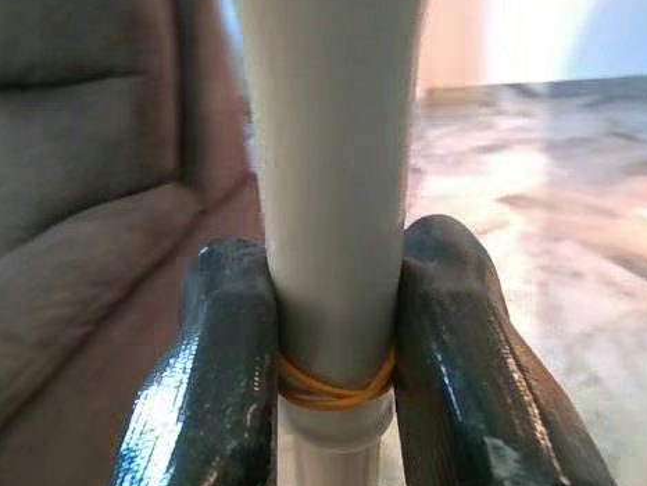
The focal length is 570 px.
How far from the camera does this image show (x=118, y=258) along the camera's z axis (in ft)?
2.517

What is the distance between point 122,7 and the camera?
79.8 cm

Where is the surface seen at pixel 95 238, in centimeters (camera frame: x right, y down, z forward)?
(-31.7, -0.7, 77.0)

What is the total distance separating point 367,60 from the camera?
2.41 inches

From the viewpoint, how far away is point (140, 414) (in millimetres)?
62

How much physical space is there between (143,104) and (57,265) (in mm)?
267

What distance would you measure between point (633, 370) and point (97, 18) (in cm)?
111.9

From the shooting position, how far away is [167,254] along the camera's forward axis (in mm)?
826

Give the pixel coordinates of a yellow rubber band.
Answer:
(329, 390)

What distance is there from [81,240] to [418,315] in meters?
0.773

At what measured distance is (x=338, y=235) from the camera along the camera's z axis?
2.90 inches

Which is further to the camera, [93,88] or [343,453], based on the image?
[93,88]

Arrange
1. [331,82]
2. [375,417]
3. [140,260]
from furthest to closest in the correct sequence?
[140,260], [375,417], [331,82]

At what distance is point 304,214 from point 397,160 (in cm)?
1.4

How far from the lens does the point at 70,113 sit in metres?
0.818

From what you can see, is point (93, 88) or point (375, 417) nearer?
point (375, 417)

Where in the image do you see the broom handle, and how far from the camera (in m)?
(328, 193), 0.070 m

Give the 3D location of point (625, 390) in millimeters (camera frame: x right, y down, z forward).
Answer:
(549, 269, 1070)

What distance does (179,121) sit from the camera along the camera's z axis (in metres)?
0.897
